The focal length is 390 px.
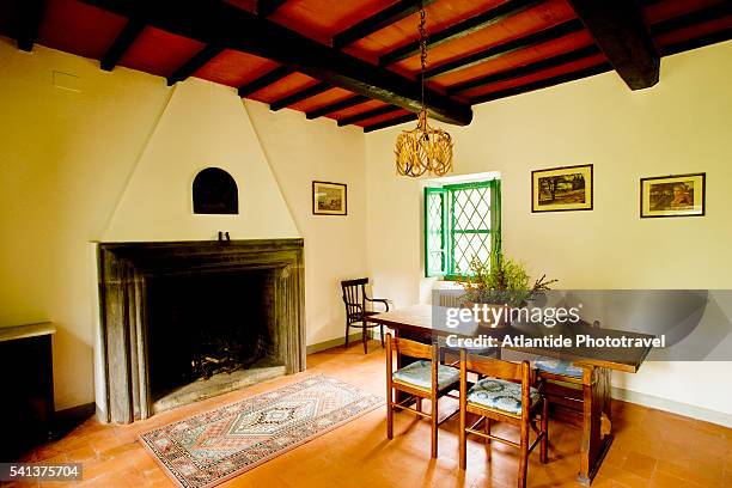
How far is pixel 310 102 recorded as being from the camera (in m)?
4.13

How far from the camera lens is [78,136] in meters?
3.02

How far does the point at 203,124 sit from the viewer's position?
350cm

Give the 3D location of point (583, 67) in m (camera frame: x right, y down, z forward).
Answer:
(1.79, -1.46, 3.25)

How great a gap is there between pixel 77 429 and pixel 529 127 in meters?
4.52

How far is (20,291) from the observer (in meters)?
2.81

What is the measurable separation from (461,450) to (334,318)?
275 cm

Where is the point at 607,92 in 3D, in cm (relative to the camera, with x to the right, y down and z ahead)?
(200, -126, 327)

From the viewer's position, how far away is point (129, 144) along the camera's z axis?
326 centimetres

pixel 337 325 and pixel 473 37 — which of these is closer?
pixel 473 37

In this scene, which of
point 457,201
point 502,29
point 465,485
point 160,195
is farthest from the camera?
point 457,201

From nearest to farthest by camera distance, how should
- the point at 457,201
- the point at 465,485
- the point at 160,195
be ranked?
the point at 465,485 → the point at 160,195 → the point at 457,201

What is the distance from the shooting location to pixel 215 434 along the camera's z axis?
2785 mm

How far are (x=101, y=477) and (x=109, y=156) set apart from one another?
2303mm

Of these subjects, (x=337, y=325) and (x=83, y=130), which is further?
(x=337, y=325)

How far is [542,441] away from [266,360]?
271 cm

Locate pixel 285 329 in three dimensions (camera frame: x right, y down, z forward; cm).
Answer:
(-82, 87, 399)

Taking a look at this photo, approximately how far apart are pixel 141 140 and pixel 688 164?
4325 millimetres

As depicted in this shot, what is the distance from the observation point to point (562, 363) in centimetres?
276

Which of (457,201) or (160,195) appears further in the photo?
(457,201)

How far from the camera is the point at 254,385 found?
3.70 metres

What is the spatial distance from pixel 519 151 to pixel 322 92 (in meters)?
1.99

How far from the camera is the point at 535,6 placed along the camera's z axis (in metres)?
2.35
